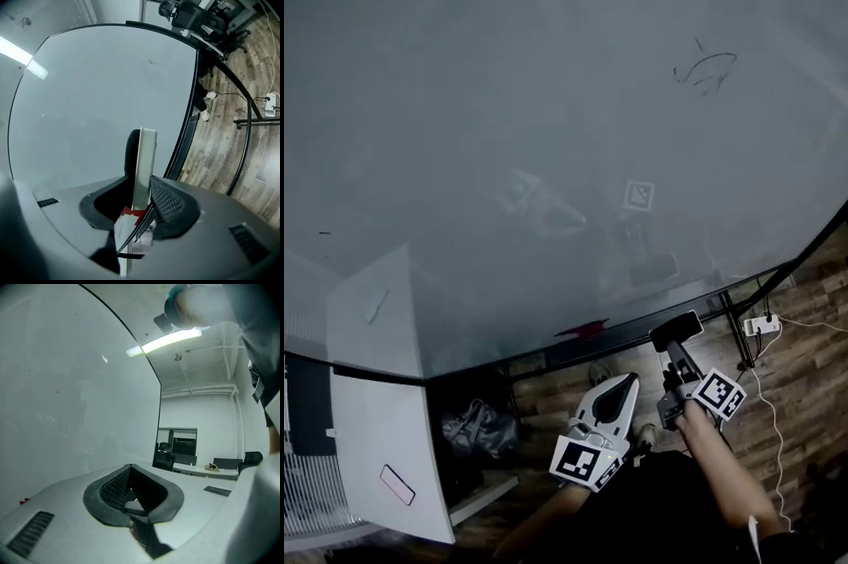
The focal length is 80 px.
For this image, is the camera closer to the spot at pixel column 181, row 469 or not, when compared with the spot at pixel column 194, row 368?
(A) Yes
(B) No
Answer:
A
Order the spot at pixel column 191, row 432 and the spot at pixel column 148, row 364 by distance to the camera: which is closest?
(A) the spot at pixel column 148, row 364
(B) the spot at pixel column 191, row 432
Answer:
A
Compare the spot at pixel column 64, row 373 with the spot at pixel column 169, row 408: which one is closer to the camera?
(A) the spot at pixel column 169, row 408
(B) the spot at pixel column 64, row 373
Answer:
B
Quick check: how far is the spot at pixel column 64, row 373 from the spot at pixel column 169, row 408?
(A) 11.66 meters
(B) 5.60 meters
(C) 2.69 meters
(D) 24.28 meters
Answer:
C
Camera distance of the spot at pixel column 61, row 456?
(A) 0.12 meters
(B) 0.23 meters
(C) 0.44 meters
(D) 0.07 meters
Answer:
A
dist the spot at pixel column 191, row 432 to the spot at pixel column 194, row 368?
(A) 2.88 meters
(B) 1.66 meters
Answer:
B
